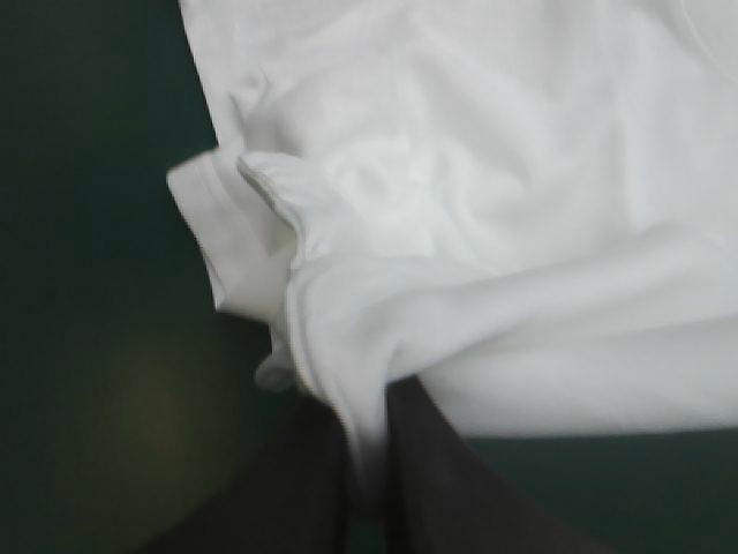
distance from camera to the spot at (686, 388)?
6.3 inches

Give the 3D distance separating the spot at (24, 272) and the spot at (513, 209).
7.5 inches

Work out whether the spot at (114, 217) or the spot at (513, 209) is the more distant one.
the spot at (114, 217)

